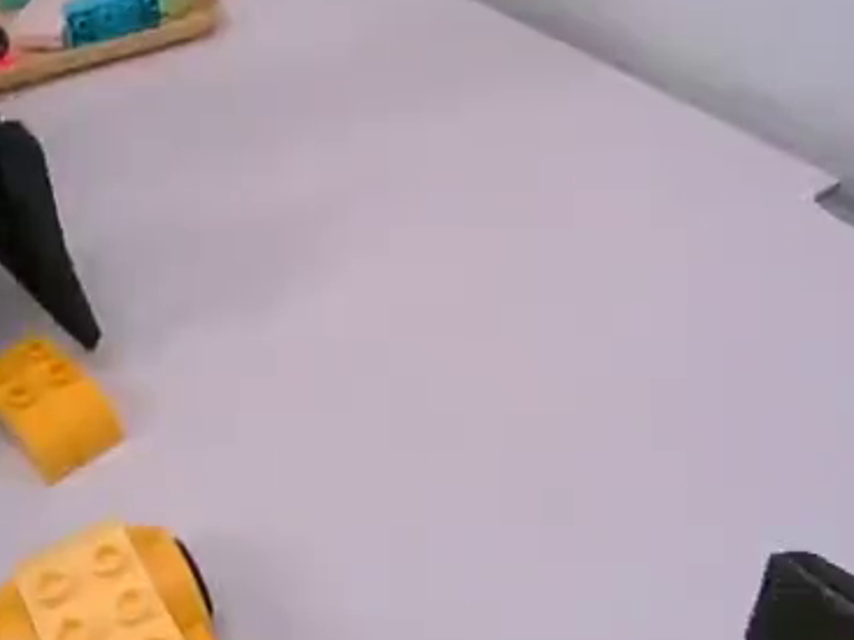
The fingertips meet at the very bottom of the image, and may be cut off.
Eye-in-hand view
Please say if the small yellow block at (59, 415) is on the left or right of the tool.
Left.

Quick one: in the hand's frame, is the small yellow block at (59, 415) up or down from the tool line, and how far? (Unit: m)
Down by 0.111 m.

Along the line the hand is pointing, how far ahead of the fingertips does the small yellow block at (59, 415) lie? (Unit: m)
0.195 m.

